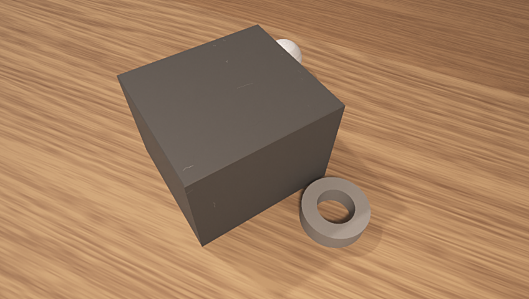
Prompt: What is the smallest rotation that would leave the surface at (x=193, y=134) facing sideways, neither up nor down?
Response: approximately 90°

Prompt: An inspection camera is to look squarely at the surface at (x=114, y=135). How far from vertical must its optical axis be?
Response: approximately 0°

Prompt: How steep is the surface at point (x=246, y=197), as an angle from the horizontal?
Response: approximately 90°

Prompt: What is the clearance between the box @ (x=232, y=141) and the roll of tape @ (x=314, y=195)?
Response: approximately 0.008 m

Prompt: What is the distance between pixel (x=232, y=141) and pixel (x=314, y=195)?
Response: approximately 0.101 m

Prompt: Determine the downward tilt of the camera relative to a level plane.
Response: approximately 53°

